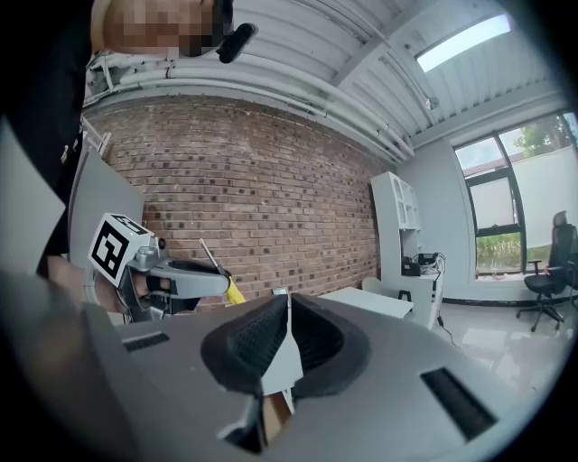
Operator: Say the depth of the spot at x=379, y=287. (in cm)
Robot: 123.8 cm
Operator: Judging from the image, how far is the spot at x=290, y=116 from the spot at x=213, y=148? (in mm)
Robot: 870 mm
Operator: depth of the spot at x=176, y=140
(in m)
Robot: 0.721 m
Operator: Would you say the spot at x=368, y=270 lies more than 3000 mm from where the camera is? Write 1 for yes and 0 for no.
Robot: 0
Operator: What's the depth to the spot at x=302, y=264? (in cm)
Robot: 103.3 cm
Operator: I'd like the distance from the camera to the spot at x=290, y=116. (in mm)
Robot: 1171 mm
